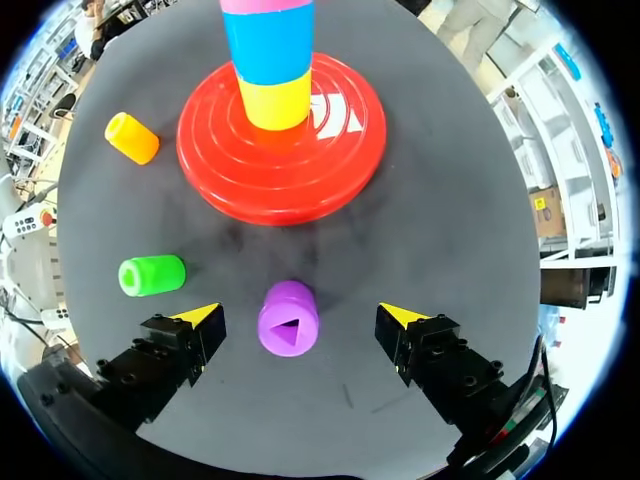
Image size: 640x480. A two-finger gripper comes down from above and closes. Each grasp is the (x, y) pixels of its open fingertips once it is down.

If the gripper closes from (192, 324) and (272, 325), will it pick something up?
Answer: No

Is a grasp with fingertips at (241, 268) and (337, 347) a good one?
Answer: Yes

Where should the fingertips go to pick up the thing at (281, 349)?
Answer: [[250, 304], [332, 317]]

